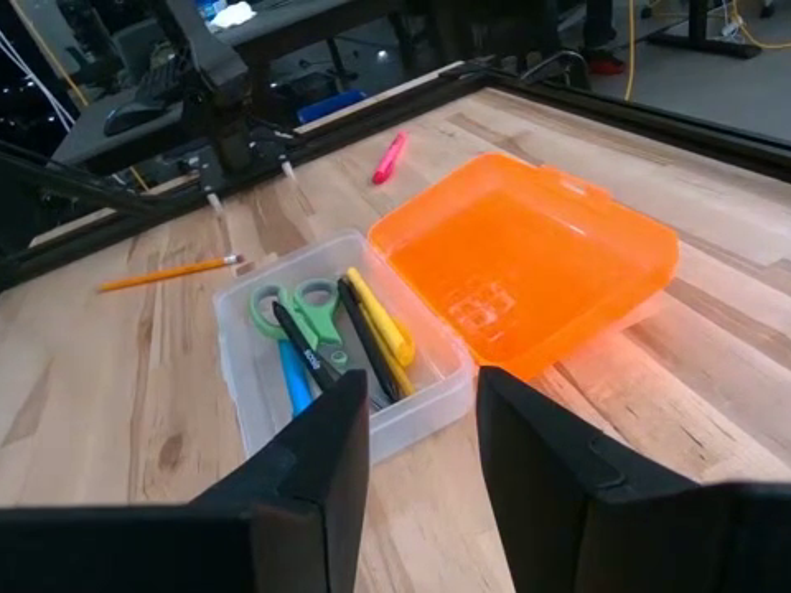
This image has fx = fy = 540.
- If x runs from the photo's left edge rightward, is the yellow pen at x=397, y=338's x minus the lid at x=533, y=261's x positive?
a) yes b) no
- b
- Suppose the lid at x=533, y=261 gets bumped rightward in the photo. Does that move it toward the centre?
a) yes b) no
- b
